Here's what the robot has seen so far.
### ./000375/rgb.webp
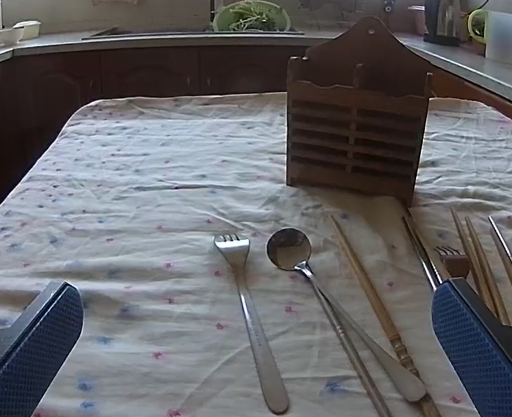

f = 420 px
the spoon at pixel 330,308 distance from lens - 295 millimeters.
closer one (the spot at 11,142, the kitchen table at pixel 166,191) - The kitchen table at pixel 166,191.
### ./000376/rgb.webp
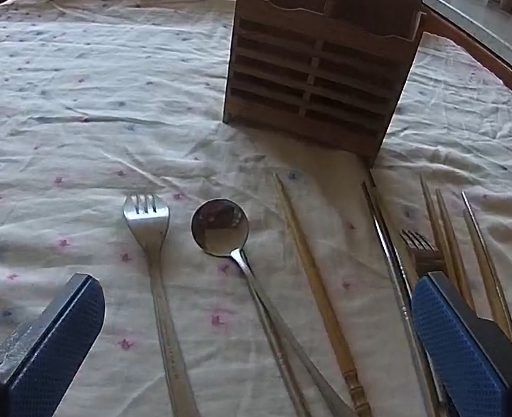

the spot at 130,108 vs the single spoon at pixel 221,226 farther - The spot at 130,108.
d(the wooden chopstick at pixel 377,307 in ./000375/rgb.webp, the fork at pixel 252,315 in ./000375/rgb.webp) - 91 millimeters.
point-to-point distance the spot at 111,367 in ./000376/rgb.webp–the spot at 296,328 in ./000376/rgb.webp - 102 millimeters.
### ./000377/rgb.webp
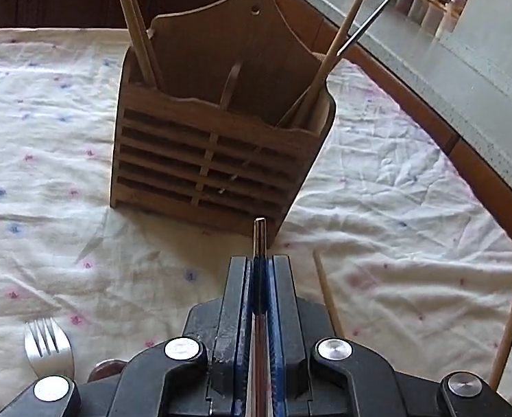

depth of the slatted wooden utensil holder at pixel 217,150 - 298 millimeters.
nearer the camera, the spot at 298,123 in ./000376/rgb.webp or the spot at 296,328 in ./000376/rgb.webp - The spot at 296,328 in ./000376/rgb.webp.
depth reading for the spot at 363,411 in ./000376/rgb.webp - 197 millimeters.
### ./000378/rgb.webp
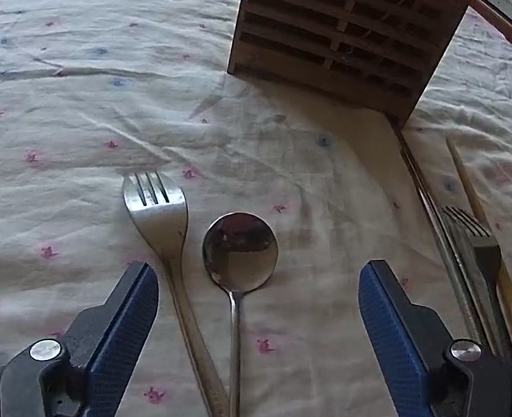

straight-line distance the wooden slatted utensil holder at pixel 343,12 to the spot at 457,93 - 184 millimeters.
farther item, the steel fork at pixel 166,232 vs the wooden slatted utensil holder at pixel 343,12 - The wooden slatted utensil holder.
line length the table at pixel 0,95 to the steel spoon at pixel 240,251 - 183 millimeters.
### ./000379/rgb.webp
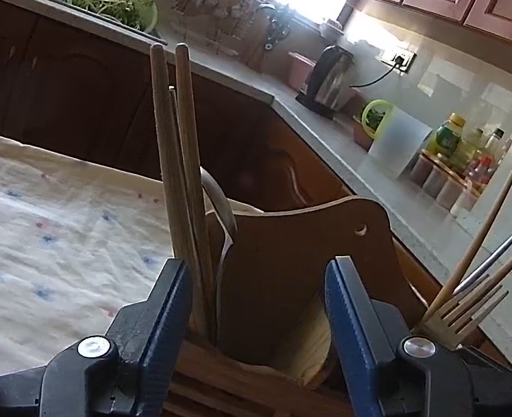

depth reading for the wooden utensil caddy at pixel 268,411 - 182 millimeters.
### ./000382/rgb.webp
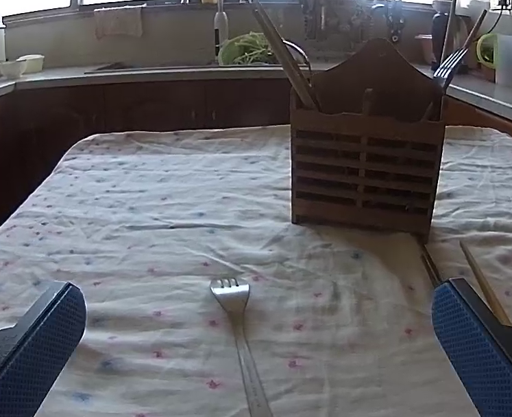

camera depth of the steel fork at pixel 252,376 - 241 millimeters.
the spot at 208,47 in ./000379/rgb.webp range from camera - 1474 millimeters.
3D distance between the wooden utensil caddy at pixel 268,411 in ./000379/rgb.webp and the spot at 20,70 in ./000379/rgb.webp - 1091 millimeters.
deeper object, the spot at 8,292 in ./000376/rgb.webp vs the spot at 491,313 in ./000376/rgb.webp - The spot at 491,313 in ./000376/rgb.webp.
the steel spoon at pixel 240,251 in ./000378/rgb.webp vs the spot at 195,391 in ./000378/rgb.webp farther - The steel spoon at pixel 240,251 in ./000378/rgb.webp.
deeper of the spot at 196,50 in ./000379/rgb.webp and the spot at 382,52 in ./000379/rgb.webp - The spot at 382,52 in ./000379/rgb.webp.
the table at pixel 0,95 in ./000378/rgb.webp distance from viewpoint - 227 millimeters.
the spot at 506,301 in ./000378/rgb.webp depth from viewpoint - 217 millimeters.
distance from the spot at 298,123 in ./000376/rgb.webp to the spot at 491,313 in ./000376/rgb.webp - 219 millimeters.
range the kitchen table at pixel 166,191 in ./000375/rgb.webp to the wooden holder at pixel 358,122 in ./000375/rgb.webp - 213 millimeters.
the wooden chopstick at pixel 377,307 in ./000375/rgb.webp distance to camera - 293 millimeters.
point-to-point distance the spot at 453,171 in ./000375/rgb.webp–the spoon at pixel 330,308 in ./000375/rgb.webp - 314 millimeters.
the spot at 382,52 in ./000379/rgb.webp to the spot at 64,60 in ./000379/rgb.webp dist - 1313 millimeters.
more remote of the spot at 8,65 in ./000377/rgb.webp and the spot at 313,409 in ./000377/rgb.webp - The spot at 8,65 in ./000377/rgb.webp.
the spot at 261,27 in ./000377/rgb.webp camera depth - 300 millimeters.
